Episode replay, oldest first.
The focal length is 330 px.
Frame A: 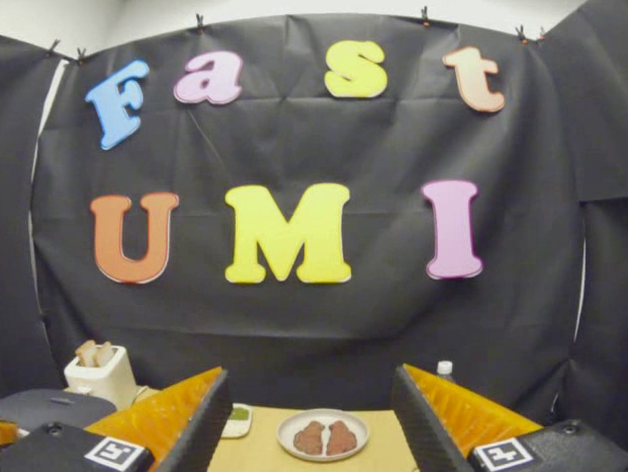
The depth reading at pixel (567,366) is 73.4 centimeters.
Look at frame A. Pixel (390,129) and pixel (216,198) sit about 57.5 centimeters from each other.
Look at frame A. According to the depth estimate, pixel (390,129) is 92.5 centimeters from the camera.
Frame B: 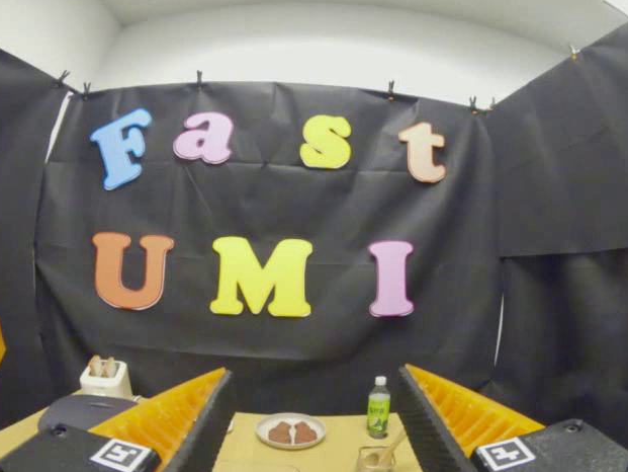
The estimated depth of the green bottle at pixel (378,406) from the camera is 76.7 centimeters.
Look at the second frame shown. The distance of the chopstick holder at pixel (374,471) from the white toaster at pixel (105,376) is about 76.6 centimeters.
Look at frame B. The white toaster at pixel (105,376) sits 70.9 centimeters from the camera.
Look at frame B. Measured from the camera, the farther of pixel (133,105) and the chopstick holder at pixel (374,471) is pixel (133,105).
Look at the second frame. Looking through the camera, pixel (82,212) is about 98.2 centimeters away.
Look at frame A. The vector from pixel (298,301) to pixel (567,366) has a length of 93.2 centimeters.
